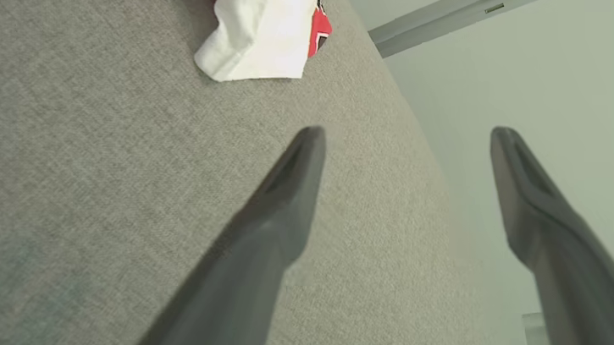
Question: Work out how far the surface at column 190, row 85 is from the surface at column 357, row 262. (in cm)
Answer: approximately 15.8 centimeters

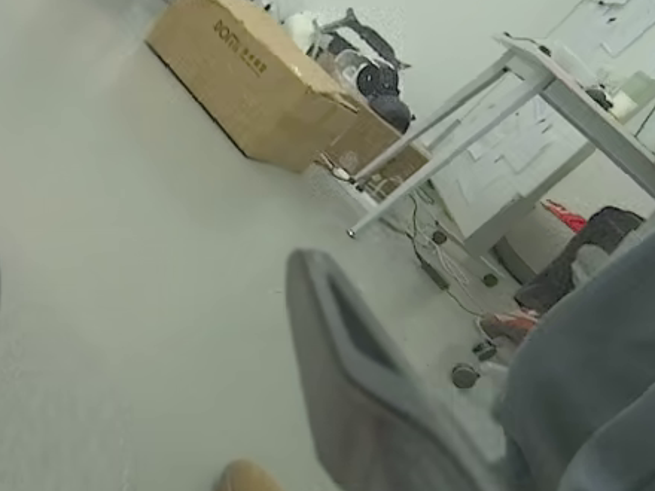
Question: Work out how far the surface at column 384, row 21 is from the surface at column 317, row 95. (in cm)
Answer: approximately 178.0 centimeters

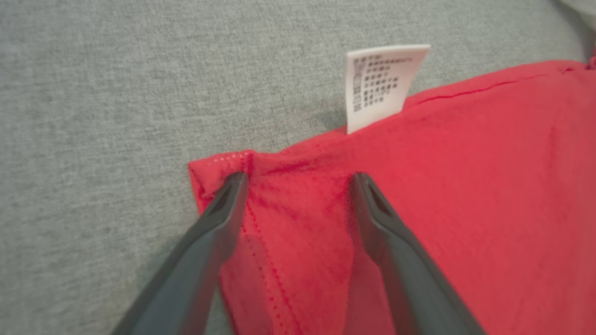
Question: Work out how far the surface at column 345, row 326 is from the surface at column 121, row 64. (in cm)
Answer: approximately 12.0 centimeters

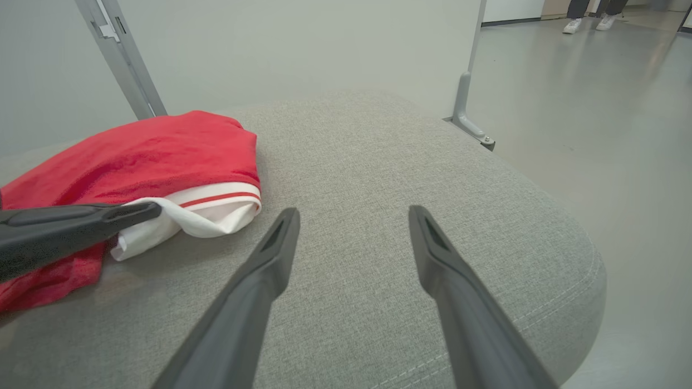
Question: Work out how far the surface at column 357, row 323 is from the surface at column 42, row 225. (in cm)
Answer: approximately 19.0 centimeters

